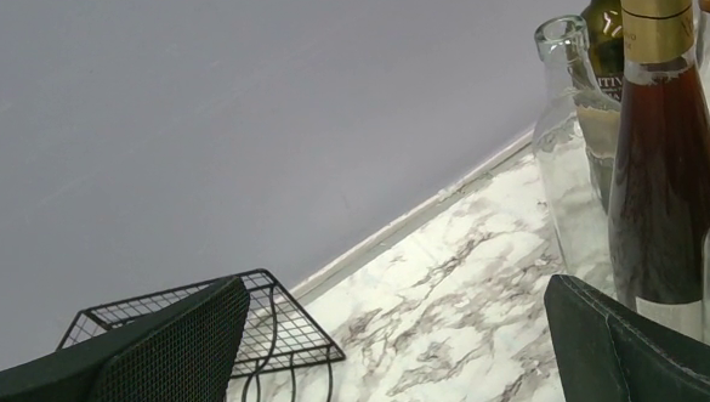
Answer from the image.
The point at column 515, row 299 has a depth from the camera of forty-eight centimetres.
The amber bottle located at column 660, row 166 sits twenty-six centimetres from the camera.
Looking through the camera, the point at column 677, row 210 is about twenty-seven centimetres away.
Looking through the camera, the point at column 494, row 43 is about fifty-eight centimetres away.
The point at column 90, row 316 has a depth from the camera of fifty-one centimetres.
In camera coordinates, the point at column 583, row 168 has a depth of thirty-four centimetres.
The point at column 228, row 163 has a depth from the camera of fifty-four centimetres.
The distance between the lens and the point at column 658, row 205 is twenty-seven centimetres.
